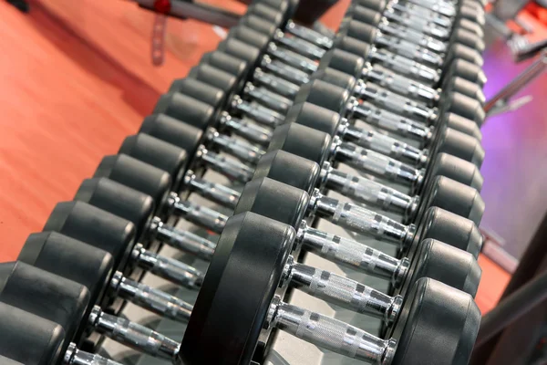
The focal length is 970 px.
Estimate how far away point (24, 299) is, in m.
0.957
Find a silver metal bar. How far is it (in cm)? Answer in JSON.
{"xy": [361, 220], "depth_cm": 114.9}
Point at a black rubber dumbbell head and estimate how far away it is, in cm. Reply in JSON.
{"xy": [71, 263], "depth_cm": 99.4}
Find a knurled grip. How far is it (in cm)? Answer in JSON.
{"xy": [342, 291], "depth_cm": 104.5}
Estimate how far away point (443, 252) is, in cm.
101.2
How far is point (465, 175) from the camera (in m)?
1.164
